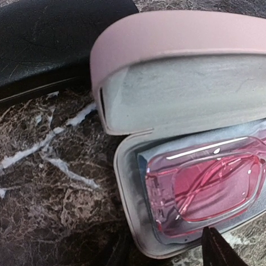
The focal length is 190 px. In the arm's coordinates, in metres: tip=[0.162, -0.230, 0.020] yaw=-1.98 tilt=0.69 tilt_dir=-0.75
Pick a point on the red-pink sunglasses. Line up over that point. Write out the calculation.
Red-pink sunglasses: pixel (228, 179)
Spot straight below the gripper: (166, 237)
Offset right in the picture ≈ 0.032 m
Offset up in the picture ≈ 0.030 m
Picture right, in the arm's axes = (cos(yaw), sin(yaw)) = (cos(-1.98), sin(-1.98)) = (-0.398, -0.917)
Picture up, in the arm's axes = (-sin(yaw), cos(yaw)) = (0.917, -0.398)
Move = offset right × picture right + offset up × picture up = 0.032 × (-0.398, -0.917) + 0.030 × (0.917, -0.398) = (0.015, -0.041) m
Goal = tip + move = (0.162, -0.230) + (0.015, -0.041) = (0.177, -0.271) m
Distance to move = √(0.015² + (-0.041)²) = 0.044 m
Lined up before the move (within 0.02 m)? 0.044 ≥ 0.02, so no
